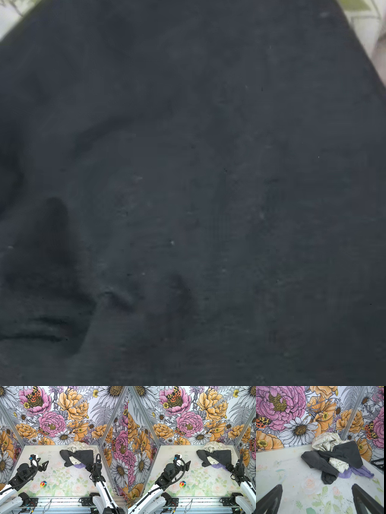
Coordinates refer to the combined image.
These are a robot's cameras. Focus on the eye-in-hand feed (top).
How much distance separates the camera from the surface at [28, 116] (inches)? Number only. 9
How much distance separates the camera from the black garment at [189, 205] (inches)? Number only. 9
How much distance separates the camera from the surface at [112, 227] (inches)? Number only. 9
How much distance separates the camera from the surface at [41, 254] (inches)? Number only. 10
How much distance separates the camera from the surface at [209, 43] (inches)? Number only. 8
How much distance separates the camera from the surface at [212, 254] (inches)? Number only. 9
